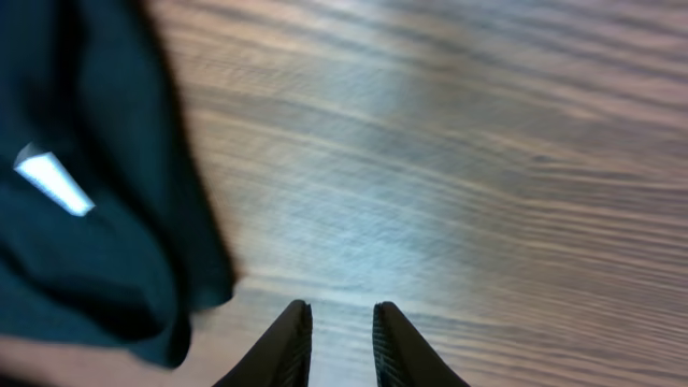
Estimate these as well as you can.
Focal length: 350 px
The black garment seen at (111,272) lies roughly 17.9 centimetres from the fingertips.
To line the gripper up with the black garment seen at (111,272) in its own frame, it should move 13.9 centimetres to the left and 5.9 centimetres down.
